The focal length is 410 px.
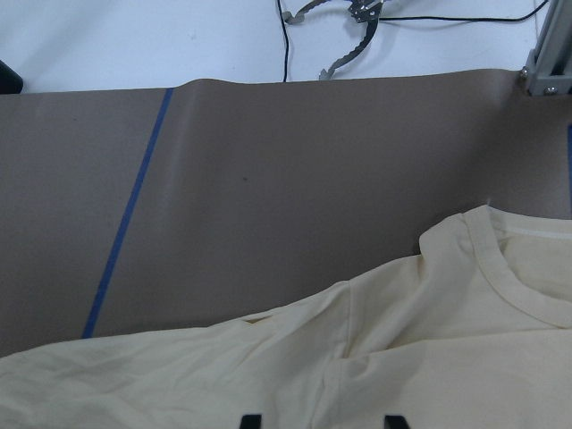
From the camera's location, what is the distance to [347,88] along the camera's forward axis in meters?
0.412

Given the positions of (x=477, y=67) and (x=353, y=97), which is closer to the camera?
(x=353, y=97)

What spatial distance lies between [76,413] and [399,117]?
38.2cm

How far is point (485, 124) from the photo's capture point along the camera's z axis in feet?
1.168

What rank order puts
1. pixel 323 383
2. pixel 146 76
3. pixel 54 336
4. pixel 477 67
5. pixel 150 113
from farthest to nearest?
pixel 146 76 > pixel 477 67 > pixel 150 113 > pixel 54 336 > pixel 323 383

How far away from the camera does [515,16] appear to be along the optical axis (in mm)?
522

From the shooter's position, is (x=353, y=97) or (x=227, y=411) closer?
(x=227, y=411)

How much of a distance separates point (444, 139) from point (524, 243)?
109mm

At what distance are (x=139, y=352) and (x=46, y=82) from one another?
586mm

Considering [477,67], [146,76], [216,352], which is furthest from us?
[146,76]

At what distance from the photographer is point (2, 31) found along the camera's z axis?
826 millimetres

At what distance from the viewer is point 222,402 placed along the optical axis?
0.319m

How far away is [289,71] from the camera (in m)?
0.584

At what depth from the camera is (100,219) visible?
0.427 m

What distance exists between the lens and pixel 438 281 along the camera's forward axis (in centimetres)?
31.2

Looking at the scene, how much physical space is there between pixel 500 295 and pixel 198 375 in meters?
0.238

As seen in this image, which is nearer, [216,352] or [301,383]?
[301,383]

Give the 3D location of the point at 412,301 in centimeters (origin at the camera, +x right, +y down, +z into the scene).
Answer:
(9.4, 6.7, 31.1)

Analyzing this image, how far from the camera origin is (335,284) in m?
0.334

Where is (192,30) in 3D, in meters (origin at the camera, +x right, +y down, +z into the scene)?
(-0.154, -0.298, 0.675)

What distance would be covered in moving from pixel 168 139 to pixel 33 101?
0.763 ft

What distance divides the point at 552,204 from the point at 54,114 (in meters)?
0.545

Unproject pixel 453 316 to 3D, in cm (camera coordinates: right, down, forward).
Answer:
(12.1, 7.6, 30.1)
